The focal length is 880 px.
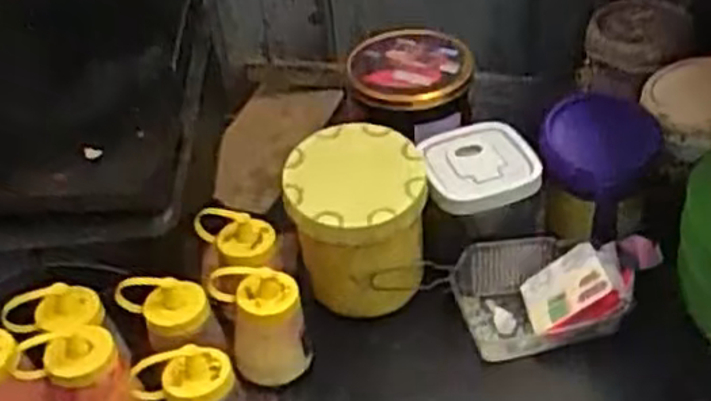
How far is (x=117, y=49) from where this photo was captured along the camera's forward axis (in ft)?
3.883

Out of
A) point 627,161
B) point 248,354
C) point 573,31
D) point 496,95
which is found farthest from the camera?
point 573,31

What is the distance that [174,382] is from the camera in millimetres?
743

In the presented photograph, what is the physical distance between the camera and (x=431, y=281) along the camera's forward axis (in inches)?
35.18

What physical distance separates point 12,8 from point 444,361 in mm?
779

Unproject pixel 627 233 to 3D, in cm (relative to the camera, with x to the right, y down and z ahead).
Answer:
(28.9, 3.5, 91.1)

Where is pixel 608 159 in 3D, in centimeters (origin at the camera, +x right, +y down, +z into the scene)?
(26.8, -4.4, 91.3)

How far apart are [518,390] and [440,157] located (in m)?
0.262

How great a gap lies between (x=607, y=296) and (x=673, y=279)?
0.283 ft

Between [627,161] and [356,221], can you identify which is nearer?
[356,221]

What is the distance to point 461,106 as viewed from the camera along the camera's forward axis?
969mm

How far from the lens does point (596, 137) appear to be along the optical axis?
0.917m

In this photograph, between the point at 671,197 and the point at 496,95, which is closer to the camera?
the point at 671,197

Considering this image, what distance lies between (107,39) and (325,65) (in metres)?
0.289

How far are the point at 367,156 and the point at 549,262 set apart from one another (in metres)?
0.222

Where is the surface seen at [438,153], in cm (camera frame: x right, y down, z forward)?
(8.9, -5.0, 93.9)

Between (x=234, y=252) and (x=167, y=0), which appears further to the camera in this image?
(x=167, y=0)

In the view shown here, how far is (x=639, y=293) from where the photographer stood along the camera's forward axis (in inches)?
34.10

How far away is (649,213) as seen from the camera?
90.1 cm

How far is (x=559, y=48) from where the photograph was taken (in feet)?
4.656

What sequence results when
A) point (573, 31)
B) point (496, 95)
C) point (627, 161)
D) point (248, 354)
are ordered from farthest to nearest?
1. point (573, 31)
2. point (496, 95)
3. point (627, 161)
4. point (248, 354)

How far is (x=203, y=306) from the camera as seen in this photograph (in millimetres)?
818

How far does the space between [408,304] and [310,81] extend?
0.445 meters
